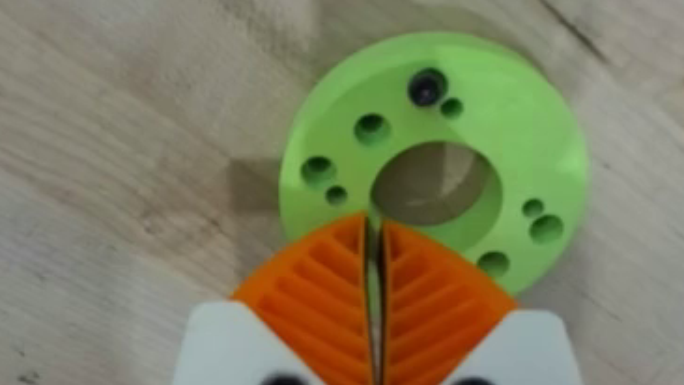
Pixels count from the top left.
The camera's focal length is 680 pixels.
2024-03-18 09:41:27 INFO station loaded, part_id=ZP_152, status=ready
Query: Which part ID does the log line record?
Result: ZP_152
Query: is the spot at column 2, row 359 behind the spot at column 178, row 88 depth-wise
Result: yes
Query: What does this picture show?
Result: A gripper with two ribbed fingers is at a round, flat green part with a large central hole and several smaller holes, lying on a wooden surface.
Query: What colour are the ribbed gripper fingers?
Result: The ribbed gripper fingers are orange.
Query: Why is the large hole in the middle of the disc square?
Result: It isn't square; it's round.
